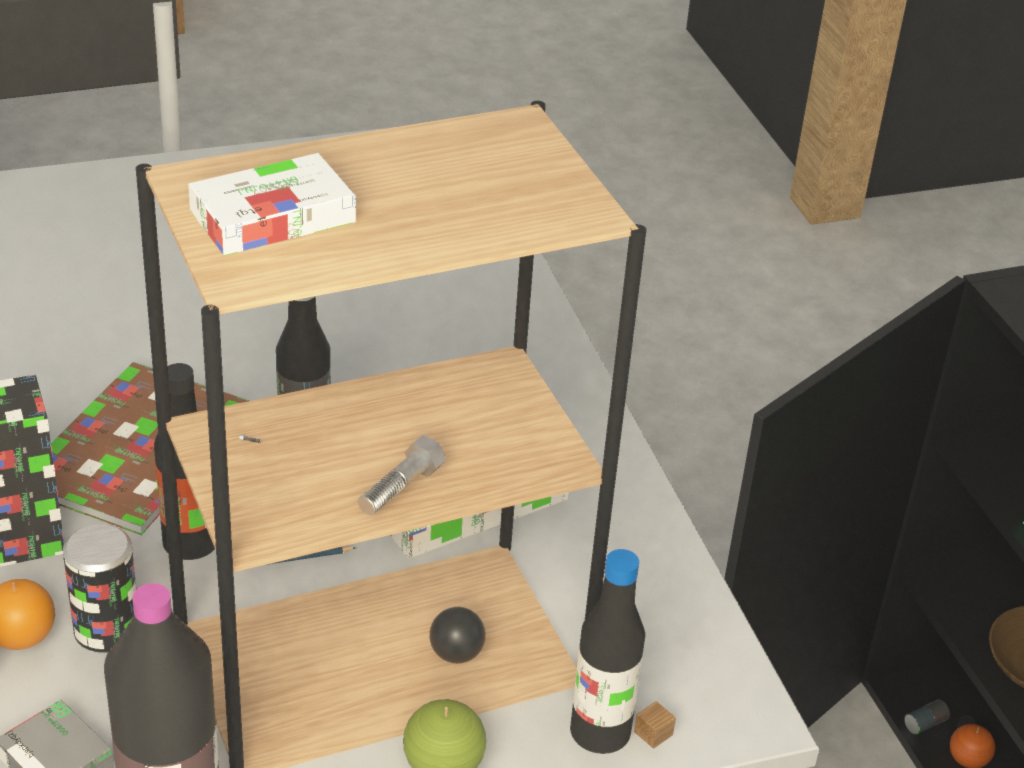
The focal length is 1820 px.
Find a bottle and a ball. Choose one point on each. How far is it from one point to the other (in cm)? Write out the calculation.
Bottle: pixel (609, 661), depth ≈ 168.1 cm
Ball: pixel (457, 635), depth ≈ 179.9 cm
Offset across the image ≈ 14.4 cm
Depth offset = 179.9 - 168.1 = 11.8 cm
Distance = √(offset across the image² + depth offset²) = √(14.4² + 11.8²) = 18.6 cm
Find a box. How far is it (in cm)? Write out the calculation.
Pixel: (271, 203)
Edge pixels: (198, 221), (347, 186)
Size in the image = √((347 - 198)² + (221 - 186)²) = 153 px
Actual size ≈ 12.1 cm
Depth = focal length · actual size / size in the image = 1820 · 12.1 / 153 = 143.9 cm
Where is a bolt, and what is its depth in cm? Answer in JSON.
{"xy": [404, 473], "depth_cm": 161.0}
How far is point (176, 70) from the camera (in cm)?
278.7
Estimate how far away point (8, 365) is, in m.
2.17
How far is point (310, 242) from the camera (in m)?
1.45
